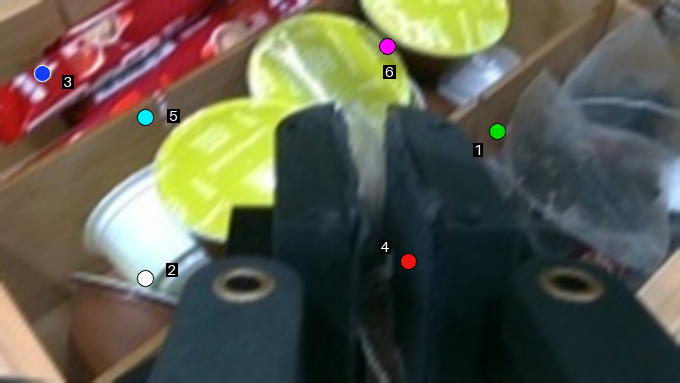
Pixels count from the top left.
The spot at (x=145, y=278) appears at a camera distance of 22.5 centimeters.
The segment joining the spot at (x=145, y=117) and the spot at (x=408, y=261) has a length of 16.1 centimeters.
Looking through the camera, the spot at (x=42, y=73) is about 22.9 centimeters away.
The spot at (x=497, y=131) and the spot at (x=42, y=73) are 14.6 centimeters apart.
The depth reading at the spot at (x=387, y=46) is 24.9 centimeters.
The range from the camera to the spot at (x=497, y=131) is 23.9 centimeters.
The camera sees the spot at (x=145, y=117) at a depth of 22.7 centimeters.
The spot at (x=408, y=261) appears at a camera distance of 8.4 centimeters.
